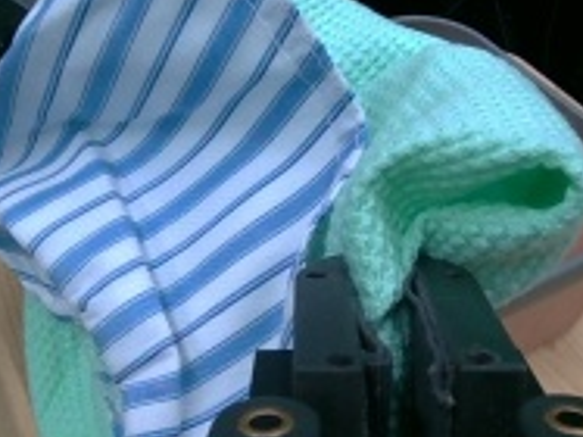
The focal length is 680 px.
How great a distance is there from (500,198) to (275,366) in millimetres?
41

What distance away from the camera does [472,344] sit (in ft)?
0.243

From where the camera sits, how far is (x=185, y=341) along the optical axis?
0.108 m

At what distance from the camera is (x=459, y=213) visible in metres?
0.096

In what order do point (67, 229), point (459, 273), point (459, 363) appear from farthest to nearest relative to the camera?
point (67, 229) > point (459, 273) > point (459, 363)

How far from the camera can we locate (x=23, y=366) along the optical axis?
1.047ft

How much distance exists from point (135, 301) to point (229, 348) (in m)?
0.017

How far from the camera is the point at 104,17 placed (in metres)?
0.125

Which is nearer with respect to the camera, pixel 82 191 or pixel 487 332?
pixel 487 332

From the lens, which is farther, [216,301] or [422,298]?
[216,301]

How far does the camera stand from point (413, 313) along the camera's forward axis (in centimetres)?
8.8

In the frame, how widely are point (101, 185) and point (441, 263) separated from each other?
66 mm

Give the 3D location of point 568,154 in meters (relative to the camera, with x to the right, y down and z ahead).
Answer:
(0.037, -0.009, 0.090)

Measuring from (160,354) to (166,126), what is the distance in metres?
0.047

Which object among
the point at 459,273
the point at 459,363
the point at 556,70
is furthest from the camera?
the point at 556,70

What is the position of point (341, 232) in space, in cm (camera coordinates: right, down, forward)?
(0.7, 0.2, 9.7)

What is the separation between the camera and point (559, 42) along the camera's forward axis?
4.909ft

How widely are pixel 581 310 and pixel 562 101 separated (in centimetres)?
11.2

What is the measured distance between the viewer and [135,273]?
113mm

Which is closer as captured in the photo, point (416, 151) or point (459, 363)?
point (459, 363)

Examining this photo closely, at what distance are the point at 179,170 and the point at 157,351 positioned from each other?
0.036 metres

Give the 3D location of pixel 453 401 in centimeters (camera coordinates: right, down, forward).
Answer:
(1.7, 1.9, 7.0)

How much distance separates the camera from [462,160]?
0.092m
